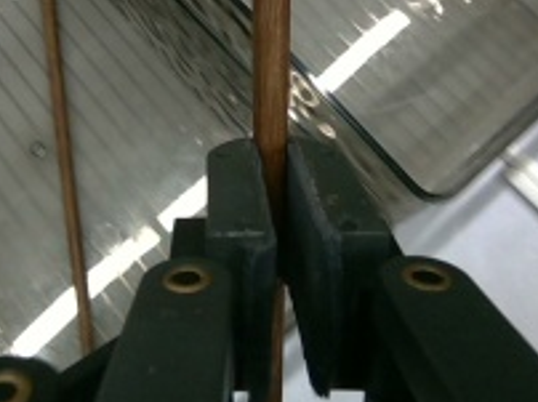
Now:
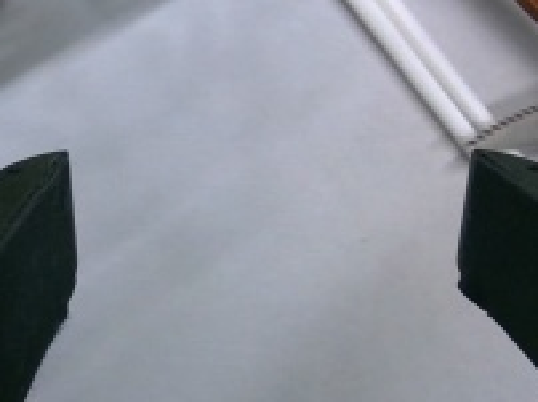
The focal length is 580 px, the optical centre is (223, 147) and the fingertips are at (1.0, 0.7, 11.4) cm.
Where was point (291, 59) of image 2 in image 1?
[533, 283]
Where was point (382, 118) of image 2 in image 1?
out of view
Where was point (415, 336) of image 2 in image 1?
out of view
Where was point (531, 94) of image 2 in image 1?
out of view
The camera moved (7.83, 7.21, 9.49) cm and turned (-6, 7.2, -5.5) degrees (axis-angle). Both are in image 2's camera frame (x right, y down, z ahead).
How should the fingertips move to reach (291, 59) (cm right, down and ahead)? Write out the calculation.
Match in image 1: (533, 283)
Lens distortion: small
With the camera's turn undone = (533, 283) rotated by (6, -7.2, 5.5) degrees = (429, 238)
Parallax in y = 238 - 59 = 179 px
Pixels from centre = 238 - 147 = 91 px
Depth = (focal length * move down - pixels from centre * move ahead) / parallax = (580 * 7.21 - 91 * 9.49) / 179 = (4181.8 - 863.59) / 179 = 3318.21 / 179 = 18.5 cm
Right of the camera = (x - centre x) * depth / focal length = (291 - 223) * 18.5 / 580 = 2.2 cm
Down from the camera = (y - centre y) * depth / focal length = (59 - 147) * 18.5 / 580 = -2.8 cm
From the fingertips = (right, down, depth) - fingertips = (2.2, -2.8, 18.5) - (1.0, 0.7, 11.4) = (1.2, -3.5, 7.1) cm
Would closing now pinch that exact spot? no
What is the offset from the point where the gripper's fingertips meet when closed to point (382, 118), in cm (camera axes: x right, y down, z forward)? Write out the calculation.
Match in image 1: out of view, so can't triangulate
Depth ~ 18.6 cm
Right of the camera = (x - centre x) * depth / focal length = (382 - 223) * 18.6 / 580 = 5.1 cm
Down from the camera = (y - centre y) * depth / focal length = (118 - 147) * 18.6 / 580 = -0.9 cm
From the fingertips = (right, down, depth) - fingertips = (5.1, -0.9, 18.6) - (1.0, 0.7, 11.4) = (4.1, -1.6, 7.2) cm
Would closing now pinch that exact spot? no
